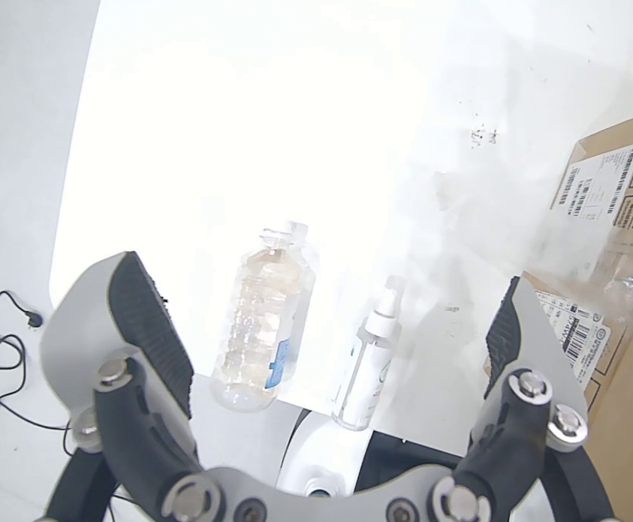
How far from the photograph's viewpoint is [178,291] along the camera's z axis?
0.389 metres

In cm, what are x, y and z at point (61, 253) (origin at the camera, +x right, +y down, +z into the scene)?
(-28.5, -0.8, 40.3)

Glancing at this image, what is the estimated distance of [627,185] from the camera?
20.6 cm

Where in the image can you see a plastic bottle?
(262, 330)

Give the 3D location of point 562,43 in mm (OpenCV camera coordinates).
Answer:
(221, -197, 302)

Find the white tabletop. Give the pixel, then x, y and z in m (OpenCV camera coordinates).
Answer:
(316,50), at (0.000, -0.200, 0.338)

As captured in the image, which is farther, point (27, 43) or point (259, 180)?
point (27, 43)

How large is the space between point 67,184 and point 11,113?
0.995 meters

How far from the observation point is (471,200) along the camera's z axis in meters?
0.334

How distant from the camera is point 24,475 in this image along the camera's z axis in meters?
1.163

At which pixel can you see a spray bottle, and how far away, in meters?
(370, 366), 0.330 meters

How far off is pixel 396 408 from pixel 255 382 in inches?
5.99

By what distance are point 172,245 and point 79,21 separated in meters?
1.058

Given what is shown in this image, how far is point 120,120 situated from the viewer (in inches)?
14.77

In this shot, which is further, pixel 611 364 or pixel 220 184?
pixel 220 184

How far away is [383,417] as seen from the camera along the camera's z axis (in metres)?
0.373

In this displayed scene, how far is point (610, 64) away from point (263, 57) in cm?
32.0

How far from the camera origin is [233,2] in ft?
1.126

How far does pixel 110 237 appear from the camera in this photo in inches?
15.44

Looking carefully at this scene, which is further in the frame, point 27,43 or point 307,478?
point 27,43
